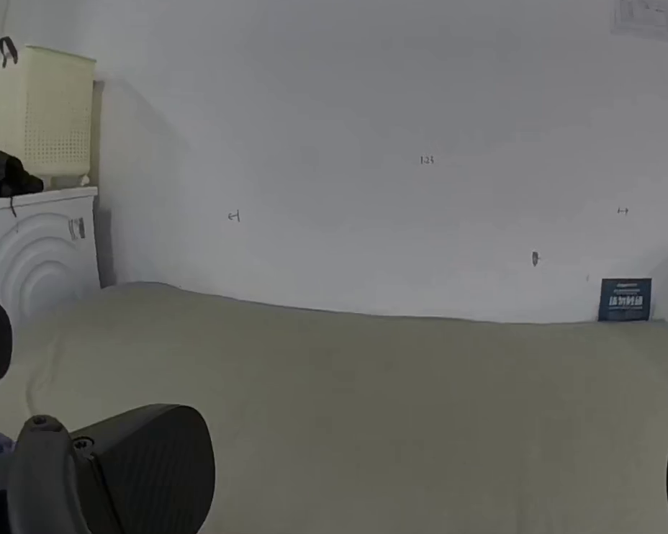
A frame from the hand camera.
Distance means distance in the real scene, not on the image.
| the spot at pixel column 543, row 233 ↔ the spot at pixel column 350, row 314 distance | 63 cm |
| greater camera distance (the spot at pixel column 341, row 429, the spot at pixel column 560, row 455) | the spot at pixel column 341, row 429 |
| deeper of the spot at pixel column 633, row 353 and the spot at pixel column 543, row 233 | the spot at pixel column 543, row 233 |
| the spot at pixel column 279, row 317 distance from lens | 121 cm |
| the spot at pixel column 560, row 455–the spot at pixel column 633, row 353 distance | 46 cm |
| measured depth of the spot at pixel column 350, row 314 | 123 cm |
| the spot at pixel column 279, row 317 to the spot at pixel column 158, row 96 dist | 95 cm |
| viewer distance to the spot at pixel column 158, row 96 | 141 cm |
